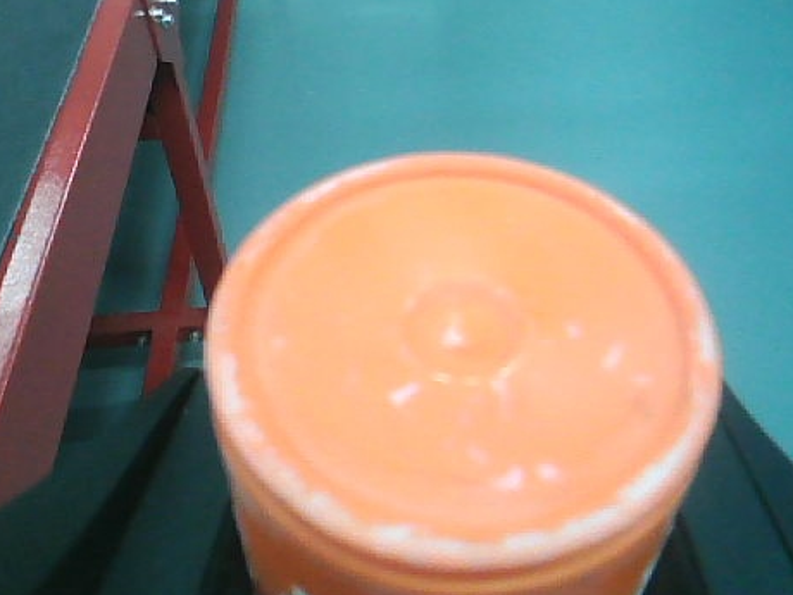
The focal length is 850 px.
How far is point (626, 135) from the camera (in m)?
1.922
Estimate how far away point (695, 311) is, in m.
0.088
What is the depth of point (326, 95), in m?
2.132
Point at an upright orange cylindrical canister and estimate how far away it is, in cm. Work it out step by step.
Position in the image: (459, 363)
Edges: (209, 391), (719, 391)
Apparent size = 719 - 209 = 510 px
Physical size ≈ 4.8 cm
Distance = focal length · physical size / apparent size = 850 · 4.8 / 510 = 8.0 cm
